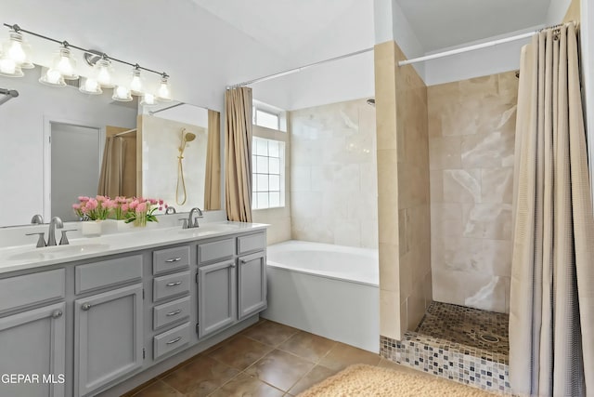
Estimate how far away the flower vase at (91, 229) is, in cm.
208.6
